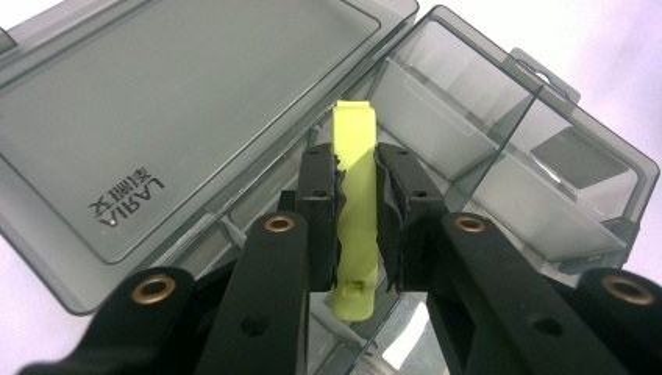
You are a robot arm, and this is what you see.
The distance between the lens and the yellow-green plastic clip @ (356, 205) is 9.6cm.
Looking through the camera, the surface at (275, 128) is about 16.7cm away.
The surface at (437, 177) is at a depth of 17.7cm.
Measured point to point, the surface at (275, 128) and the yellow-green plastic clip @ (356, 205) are 8.6cm apart.
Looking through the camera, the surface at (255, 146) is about 16.1cm away.
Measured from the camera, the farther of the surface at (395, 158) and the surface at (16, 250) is the surface at (16, 250).
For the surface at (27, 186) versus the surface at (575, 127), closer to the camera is the surface at (27, 186).
